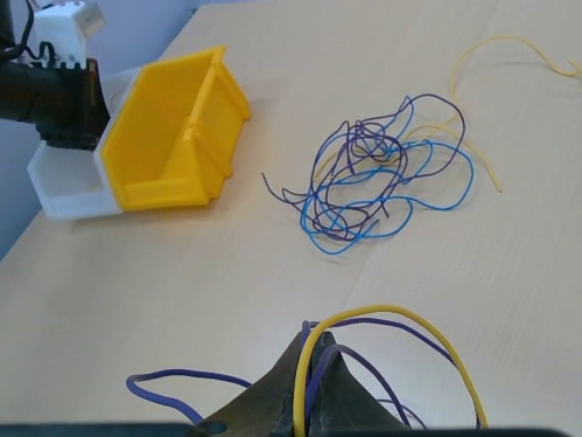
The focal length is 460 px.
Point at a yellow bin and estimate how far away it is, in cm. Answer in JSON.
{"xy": [167, 152], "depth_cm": 56.9}
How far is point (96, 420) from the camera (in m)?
0.419
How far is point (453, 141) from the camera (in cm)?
42.3
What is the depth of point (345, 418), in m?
0.079
